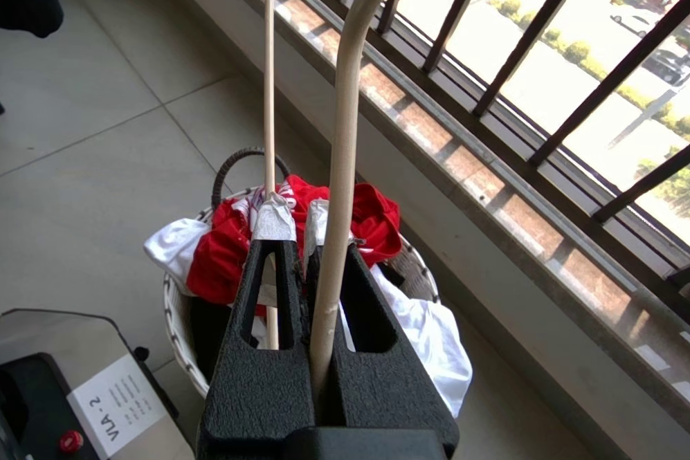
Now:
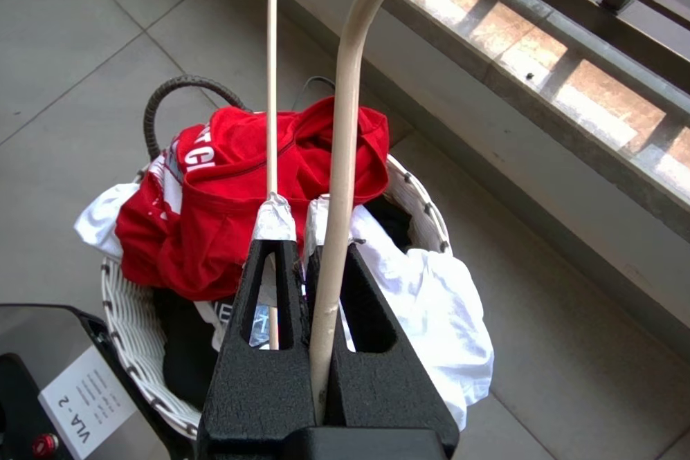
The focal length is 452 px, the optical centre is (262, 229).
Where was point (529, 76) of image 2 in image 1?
[481, 197]
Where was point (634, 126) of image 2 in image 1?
[545, 242]
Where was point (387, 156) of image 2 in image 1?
[398, 232]
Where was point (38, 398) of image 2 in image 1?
[67, 397]
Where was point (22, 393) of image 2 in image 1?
[50, 392]
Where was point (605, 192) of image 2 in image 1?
[525, 287]
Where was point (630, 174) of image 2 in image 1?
[544, 274]
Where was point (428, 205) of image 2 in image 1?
[425, 269]
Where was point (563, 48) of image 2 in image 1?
[502, 184]
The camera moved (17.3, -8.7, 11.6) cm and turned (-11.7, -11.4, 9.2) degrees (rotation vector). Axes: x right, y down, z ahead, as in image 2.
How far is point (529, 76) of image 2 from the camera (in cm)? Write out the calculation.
Same point in image 1: (481, 197)
Lens distortion: small
Without the rotation = (481, 197) rotated by (11.7, 11.4, -9.2) degrees = (602, 41)
Parallax in x = 602 - 529 = 73 px
Pixels from centre = 602 - 262 = 340 px
Depth = (focal length * move right - pixels from centre * move ahead) / parallax = (452 * 17.3 - 340 * 11.6) / 73 = (7819.6 - 3944) / 73 = 3875.6 / 73 = 53.1 cm
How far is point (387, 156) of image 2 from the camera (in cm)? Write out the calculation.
Same point in image 1: (398, 232)
Lens distortion: small
Without the rotation = (398, 232) rotated by (11.7, 11.4, -9.2) degrees = (500, 102)
Parallax in x = 500 - 387 = 113 px
Pixels from centre = 500 - 262 = 238 px
Depth = (focal length * move right - pixels from centre * move ahead) / parallax = (452 * 17.3 - 238 * 11.6) / 113 = (7819.6 - 2760.8) / 113 = 5058.8 / 113 = 44.8 cm
